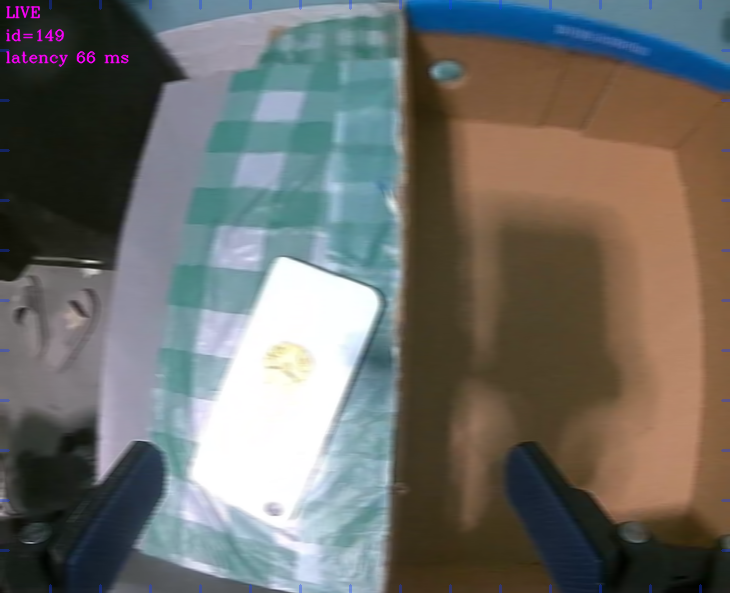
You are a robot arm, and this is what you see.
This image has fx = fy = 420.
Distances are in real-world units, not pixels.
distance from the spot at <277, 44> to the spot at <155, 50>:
0.295 m.
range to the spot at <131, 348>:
0.266 m.
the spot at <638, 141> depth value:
0.254 m.
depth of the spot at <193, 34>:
0.730 m.
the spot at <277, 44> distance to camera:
0.701 m.
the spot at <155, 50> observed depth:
0.726 m.
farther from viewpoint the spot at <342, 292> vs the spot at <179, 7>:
The spot at <179, 7>.
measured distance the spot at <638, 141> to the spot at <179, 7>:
0.843 m.
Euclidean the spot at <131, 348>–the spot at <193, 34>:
0.802 m.
